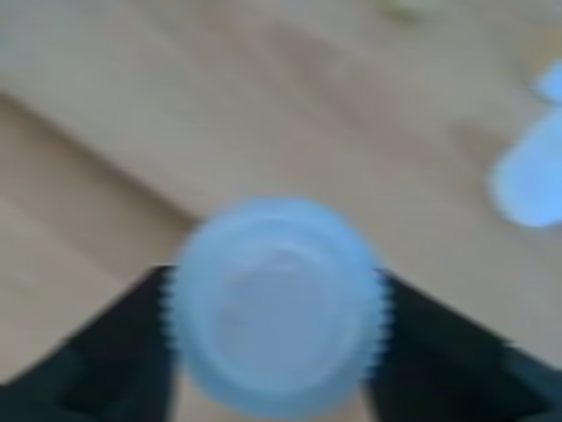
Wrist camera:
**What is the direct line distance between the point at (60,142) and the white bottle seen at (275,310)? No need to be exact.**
25cm

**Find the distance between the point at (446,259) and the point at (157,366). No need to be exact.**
19cm

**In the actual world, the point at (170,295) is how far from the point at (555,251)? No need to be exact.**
20cm

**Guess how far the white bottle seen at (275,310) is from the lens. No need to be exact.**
8cm

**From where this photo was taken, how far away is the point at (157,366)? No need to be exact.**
8cm

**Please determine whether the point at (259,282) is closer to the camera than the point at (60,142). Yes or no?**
Yes

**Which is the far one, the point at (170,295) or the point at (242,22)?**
The point at (242,22)

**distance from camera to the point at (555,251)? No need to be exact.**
25cm

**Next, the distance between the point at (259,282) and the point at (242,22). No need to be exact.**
22cm

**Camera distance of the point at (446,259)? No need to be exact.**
24cm

